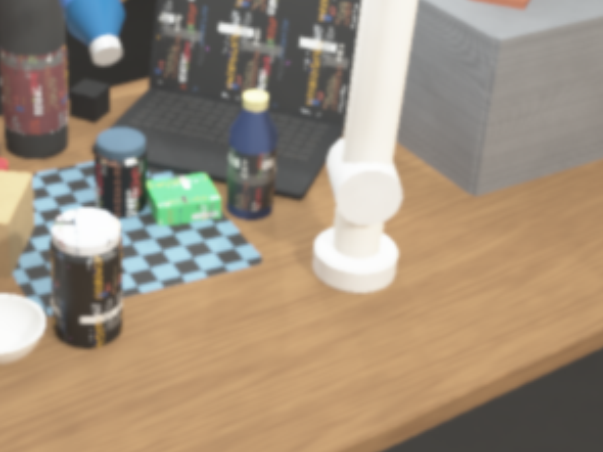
[INFO] the bottle at [31, 54] camera depth: 1.53 m
[INFO] the jar at [121, 172] depth: 1.46 m
[INFO] measured depth of the spot at pixel [420, 138]: 1.68 m
